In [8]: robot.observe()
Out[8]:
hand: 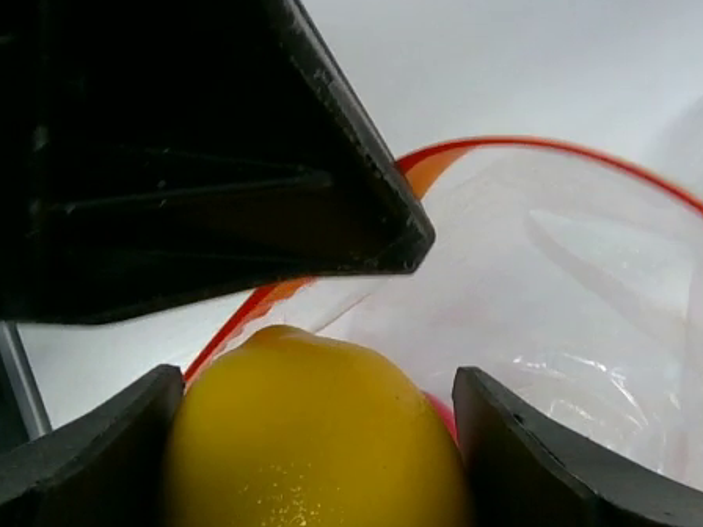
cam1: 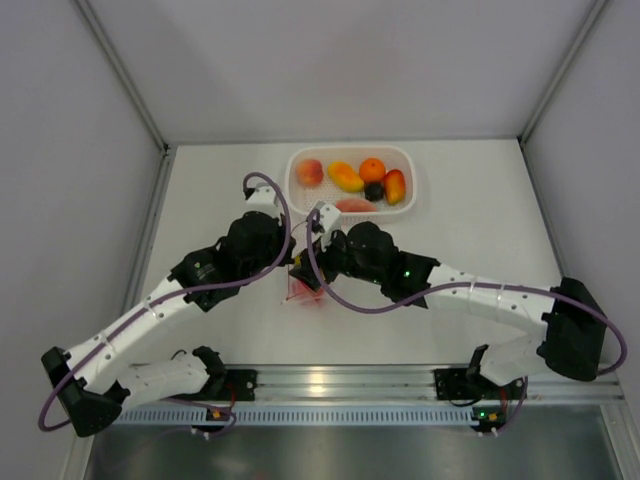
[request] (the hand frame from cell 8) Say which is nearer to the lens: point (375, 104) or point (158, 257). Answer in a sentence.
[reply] Point (158, 257) is nearer the lens.
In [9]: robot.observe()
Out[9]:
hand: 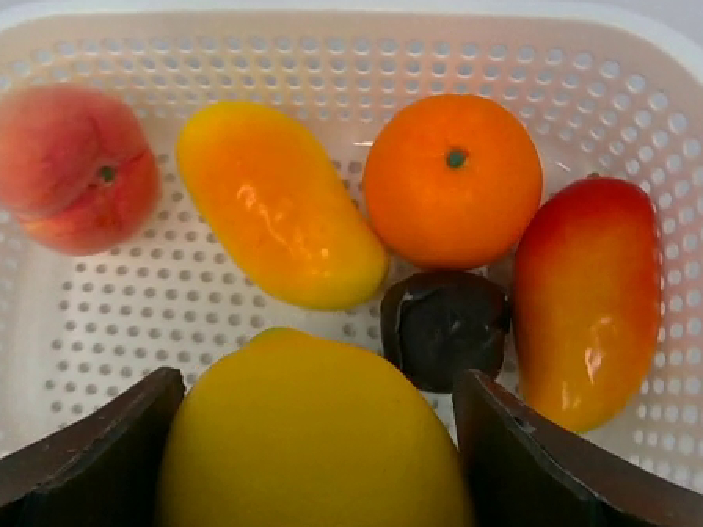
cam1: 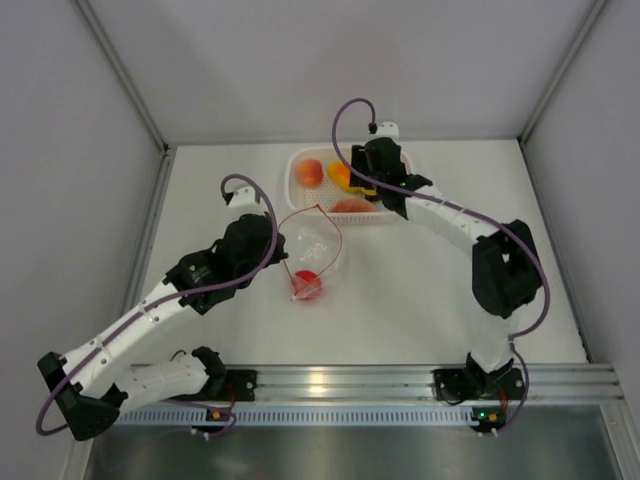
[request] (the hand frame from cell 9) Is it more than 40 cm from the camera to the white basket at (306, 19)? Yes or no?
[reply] no
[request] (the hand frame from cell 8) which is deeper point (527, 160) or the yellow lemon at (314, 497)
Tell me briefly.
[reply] Point (527, 160), by depth.
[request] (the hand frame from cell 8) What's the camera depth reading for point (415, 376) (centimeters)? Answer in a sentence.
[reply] It's about 35.7 cm away.
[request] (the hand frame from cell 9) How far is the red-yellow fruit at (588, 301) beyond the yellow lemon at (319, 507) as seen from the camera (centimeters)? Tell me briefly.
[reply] About 15.6 cm.
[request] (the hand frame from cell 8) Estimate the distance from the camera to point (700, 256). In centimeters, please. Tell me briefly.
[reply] 36.0 cm.
